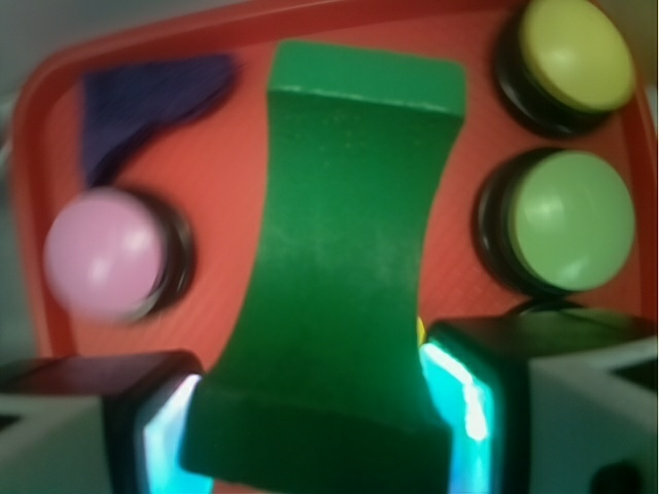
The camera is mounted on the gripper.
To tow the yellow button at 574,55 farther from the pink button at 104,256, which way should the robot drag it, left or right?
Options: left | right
right
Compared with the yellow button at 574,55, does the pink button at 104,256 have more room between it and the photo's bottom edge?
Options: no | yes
no
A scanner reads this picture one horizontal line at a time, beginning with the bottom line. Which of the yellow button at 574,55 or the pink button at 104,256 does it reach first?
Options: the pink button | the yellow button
the pink button
